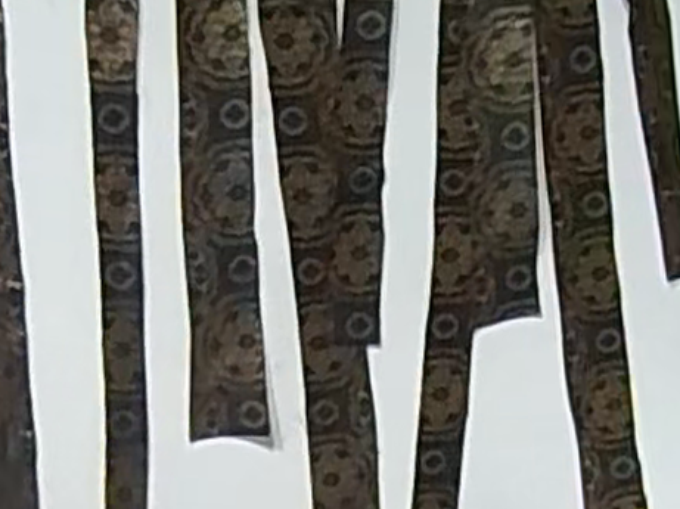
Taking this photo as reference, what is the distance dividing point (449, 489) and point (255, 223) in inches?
9.02

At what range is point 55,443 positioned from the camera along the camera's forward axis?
0.898 meters

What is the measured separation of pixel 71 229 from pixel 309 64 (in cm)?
22.1

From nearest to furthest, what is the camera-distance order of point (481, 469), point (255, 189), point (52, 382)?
point (255, 189)
point (481, 469)
point (52, 382)

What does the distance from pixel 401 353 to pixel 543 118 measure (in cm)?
17.7

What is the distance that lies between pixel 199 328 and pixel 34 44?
200mm

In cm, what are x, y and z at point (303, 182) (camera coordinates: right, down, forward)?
(-2.3, -4.5, 71.7)

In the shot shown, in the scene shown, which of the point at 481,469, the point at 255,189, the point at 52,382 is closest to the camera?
the point at 255,189

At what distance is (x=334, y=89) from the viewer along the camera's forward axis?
0.705 metres

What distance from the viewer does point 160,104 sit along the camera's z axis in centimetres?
68.4

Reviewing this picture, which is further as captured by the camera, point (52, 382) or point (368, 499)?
point (52, 382)

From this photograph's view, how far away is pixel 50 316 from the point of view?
33.67 inches

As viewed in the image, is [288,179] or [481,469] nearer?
[288,179]

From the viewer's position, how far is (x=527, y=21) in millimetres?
715

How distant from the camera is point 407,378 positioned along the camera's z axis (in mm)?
770

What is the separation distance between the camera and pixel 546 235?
761 mm

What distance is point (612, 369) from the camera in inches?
31.45

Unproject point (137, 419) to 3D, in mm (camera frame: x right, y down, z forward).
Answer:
(-127, 103, 731)

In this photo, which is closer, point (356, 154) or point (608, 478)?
point (356, 154)

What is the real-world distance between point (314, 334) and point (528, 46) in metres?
0.225

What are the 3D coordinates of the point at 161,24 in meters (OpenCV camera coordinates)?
(-0.104, -0.135, 0.674)

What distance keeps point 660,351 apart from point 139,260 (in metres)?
0.357

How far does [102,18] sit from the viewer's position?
2.179 ft
